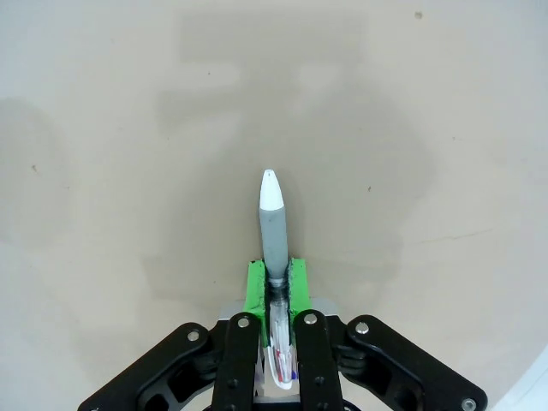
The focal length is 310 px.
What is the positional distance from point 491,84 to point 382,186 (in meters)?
0.08

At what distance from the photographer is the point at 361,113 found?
0.411ft

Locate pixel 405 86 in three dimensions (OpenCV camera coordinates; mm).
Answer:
(58, -55, 121)

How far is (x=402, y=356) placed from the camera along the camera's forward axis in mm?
84

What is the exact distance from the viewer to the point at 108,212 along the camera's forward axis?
135mm

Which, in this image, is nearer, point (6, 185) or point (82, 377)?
point (6, 185)

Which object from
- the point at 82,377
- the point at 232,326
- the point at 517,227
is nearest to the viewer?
the point at 232,326

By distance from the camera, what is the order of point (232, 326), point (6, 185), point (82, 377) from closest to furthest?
point (232, 326) < point (6, 185) < point (82, 377)

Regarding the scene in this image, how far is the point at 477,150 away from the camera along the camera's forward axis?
135 millimetres

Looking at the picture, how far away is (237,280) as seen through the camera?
0.15 m

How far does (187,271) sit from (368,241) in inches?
3.62

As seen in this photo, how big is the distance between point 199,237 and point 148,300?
0.05 metres

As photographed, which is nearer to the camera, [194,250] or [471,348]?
[194,250]

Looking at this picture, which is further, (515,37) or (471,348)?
(471,348)

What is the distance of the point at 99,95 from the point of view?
0.11 metres

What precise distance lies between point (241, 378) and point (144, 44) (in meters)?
0.13

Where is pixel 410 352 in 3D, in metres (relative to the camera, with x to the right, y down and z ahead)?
(0.043, 0.044, 0.085)

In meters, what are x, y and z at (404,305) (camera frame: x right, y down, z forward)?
(0.079, 0.057, 0.171)

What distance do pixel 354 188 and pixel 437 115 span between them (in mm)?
54

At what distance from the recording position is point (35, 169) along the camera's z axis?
0.400ft

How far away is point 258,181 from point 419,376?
0.323ft

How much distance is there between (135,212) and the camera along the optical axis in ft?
0.45

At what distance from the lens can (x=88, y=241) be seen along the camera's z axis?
0.14 m
